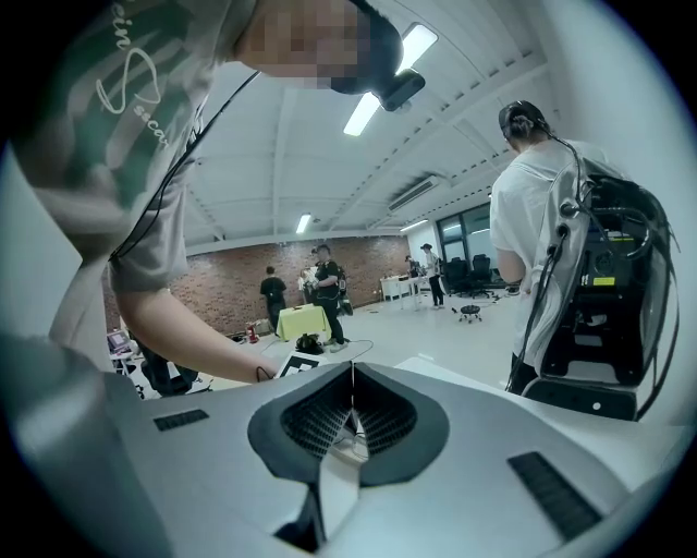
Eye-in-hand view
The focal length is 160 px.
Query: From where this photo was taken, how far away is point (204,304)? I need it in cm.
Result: about 354.8 cm
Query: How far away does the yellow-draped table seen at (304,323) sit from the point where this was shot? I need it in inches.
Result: about 86.5 in
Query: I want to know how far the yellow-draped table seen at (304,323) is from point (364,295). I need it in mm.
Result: about 2993 mm
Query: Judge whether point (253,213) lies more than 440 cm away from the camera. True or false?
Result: false
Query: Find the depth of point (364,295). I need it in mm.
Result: about 4998 mm
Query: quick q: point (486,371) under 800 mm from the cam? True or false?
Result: false
